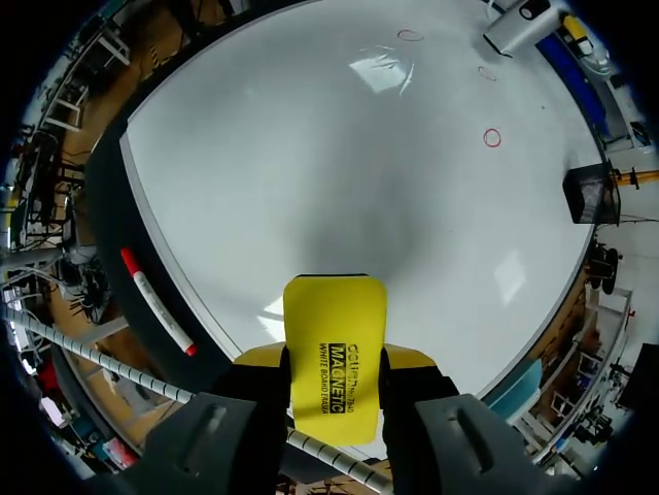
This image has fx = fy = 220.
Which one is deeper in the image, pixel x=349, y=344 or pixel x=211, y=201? pixel x=211, y=201
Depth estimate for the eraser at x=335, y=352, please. 9.0 cm
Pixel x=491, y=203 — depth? 17.2 cm
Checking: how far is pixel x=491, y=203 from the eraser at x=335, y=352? 20.0 cm
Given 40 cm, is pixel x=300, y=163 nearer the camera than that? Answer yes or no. yes
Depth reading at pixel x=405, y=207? 17.0 cm
